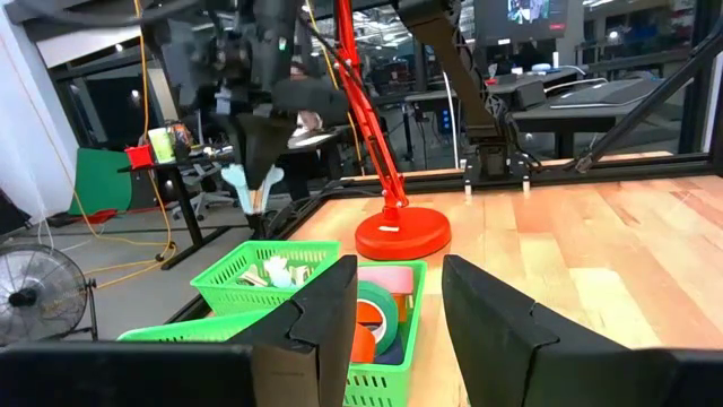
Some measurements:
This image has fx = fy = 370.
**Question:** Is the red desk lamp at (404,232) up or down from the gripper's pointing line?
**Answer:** down

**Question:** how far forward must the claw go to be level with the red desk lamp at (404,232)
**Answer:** 40.3 centimetres

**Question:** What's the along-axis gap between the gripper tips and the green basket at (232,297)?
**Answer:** 26.1 centimetres

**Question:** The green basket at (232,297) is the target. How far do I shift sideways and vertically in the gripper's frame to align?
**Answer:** left by 16.4 centimetres / down by 18.6 centimetres

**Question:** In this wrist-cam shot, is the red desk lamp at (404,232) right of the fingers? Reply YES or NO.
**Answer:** YES

